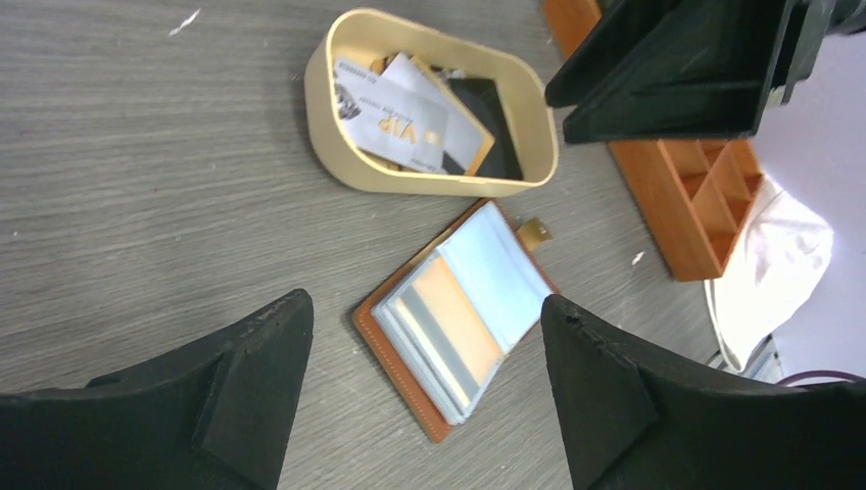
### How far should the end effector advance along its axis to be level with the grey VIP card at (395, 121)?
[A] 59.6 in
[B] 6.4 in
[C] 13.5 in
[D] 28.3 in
B

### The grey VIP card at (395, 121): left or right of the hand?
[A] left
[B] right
A

